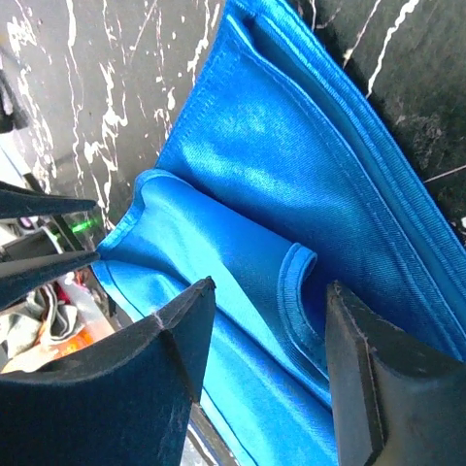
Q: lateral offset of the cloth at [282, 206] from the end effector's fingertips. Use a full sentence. The lateral move that lines the hand up with the cloth at [282, 206] is 0.6 cm right.
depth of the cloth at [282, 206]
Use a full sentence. The distance from the camera to the cloth at [282, 206] is 15.4 cm.
